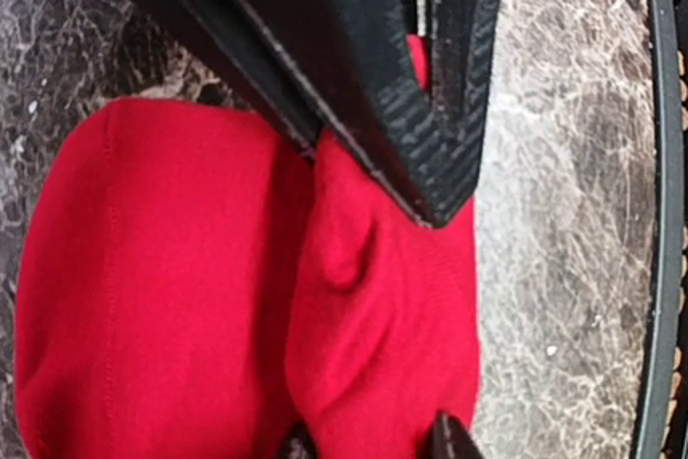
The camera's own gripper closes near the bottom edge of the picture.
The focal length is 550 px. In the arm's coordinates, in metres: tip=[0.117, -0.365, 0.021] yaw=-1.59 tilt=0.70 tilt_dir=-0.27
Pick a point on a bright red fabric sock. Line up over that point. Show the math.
Bright red fabric sock: pixel (169, 228)
Spot straight below the gripper: (375, 437)
Gap right in the picture ~ -0.037 m
Gap up in the picture ~ 0.038 m
Picture right, in the arm's axes = (cos(yaw), sin(yaw)) = (cos(-1.59), sin(-1.59)) = (-0.019, -1.000)
Picture up, in the arm's axes = (-sin(yaw), cos(yaw)) = (1.000, -0.019)
Move = gap right * picture right + gap up * picture up = -0.037 * (-0.019, -1.000) + 0.038 * (1.000, -0.019) = (0.039, 0.036) m
Goal = tip + move = (0.117, -0.365) + (0.039, 0.036) = (0.156, -0.329) m
Distance to move = sqrt(0.039**2 + 0.036**2) = 0.053 m
Lined up before moving (within 0.02 m)? 0.053 >= 0.02, so no
